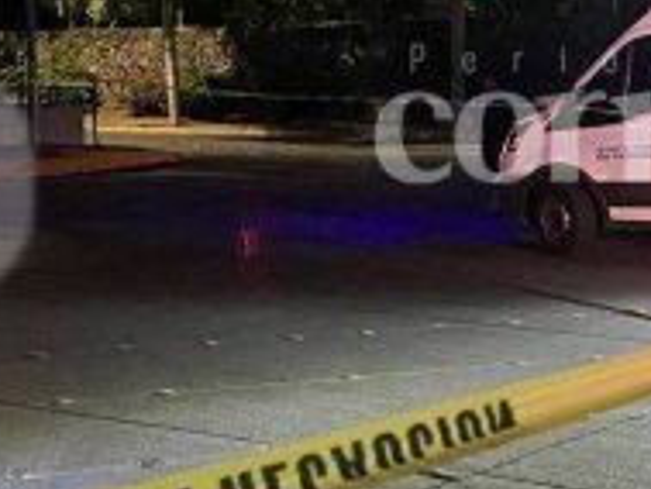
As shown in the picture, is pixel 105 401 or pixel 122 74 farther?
pixel 122 74

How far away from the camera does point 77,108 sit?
31422 millimetres

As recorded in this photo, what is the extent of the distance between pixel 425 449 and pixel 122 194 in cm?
1809

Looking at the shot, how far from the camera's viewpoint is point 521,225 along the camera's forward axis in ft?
52.4

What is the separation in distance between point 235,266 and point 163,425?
19.2 feet

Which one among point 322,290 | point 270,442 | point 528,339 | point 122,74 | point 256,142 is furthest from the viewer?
point 122,74

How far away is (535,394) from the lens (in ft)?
13.2

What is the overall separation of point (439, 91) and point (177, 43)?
7693mm

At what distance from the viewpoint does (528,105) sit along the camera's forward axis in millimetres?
34599

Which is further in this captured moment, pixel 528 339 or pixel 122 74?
pixel 122 74

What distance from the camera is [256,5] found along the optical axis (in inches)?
1501

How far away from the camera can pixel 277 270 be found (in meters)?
13.6

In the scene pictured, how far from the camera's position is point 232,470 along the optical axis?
328 cm

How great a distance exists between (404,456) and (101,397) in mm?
5349

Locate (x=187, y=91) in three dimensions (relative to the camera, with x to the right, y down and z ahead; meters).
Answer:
(-3.26, -3.69, 41.24)

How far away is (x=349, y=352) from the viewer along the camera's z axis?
32.1 feet

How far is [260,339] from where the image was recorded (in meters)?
10.4

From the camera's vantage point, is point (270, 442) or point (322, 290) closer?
point (270, 442)

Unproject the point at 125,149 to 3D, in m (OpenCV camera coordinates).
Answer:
(-3.34, -1.63, 29.44)

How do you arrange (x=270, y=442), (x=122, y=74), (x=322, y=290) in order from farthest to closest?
(x=122, y=74) → (x=322, y=290) → (x=270, y=442)

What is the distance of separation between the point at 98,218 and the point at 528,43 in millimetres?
21649

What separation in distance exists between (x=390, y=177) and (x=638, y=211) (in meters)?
9.59

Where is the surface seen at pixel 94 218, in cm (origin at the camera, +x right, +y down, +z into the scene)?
(-238, -29, 1828)
